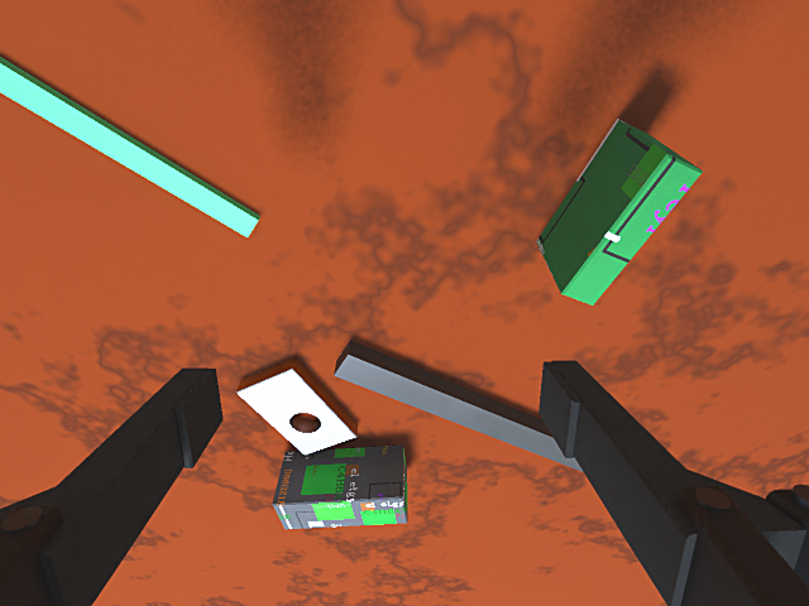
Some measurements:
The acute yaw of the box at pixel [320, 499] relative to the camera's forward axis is 84°.
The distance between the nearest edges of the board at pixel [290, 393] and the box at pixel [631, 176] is 5.3 in.
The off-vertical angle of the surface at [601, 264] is 90°.
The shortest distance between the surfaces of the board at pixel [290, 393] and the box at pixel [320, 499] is 0.3 in.
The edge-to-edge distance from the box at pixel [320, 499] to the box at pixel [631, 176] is 6.1 in.
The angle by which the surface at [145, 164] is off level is 0°.
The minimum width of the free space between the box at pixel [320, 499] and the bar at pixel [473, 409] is 1.7 in.
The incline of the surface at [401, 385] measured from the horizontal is 0°.
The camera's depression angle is 54°.
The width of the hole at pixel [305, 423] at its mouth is 0.7 in.
